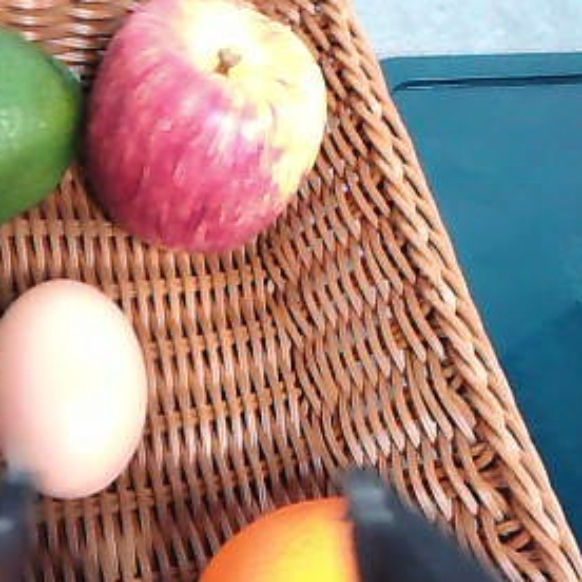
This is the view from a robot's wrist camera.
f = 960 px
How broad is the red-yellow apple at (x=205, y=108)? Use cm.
Roughly 6.6 cm.
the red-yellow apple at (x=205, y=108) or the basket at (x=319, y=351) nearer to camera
The red-yellow apple.
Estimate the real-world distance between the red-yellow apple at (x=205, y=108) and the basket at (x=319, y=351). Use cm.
Roughly 9.0 cm.
